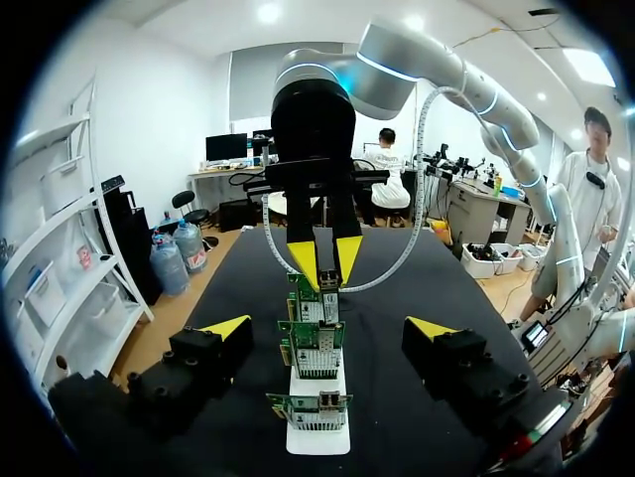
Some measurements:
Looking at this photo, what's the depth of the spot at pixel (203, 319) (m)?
0.345

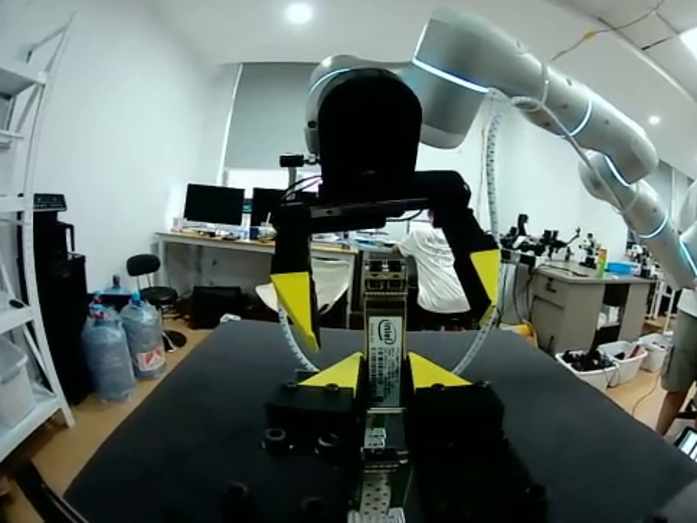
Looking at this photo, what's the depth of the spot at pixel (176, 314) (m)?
2.427

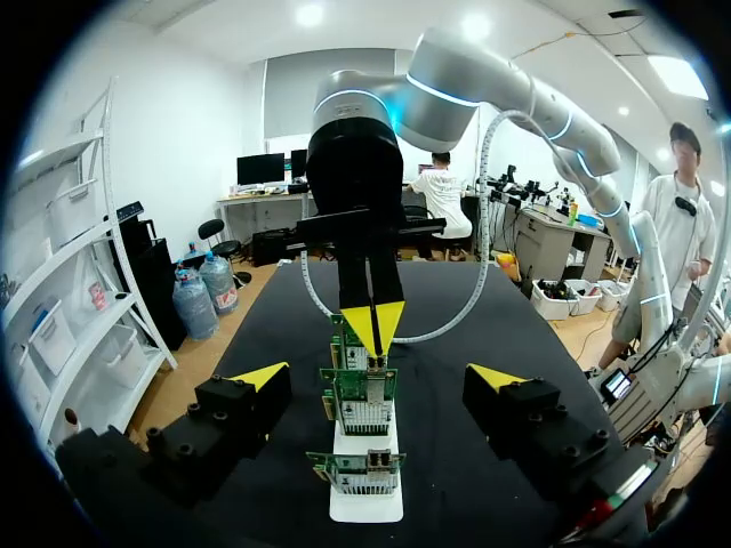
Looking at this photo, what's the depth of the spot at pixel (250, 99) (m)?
2.236

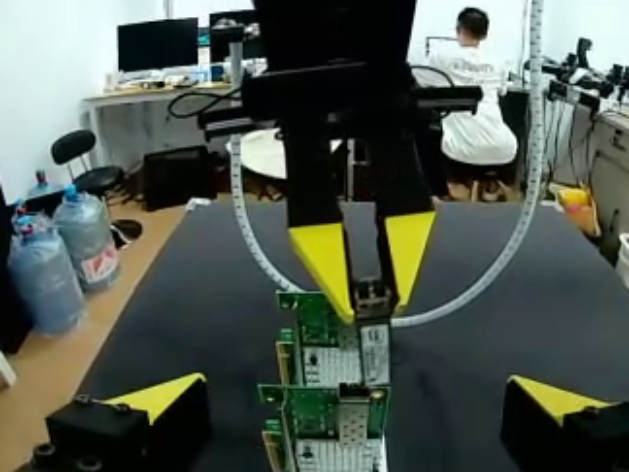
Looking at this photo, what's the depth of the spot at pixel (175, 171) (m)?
2.603

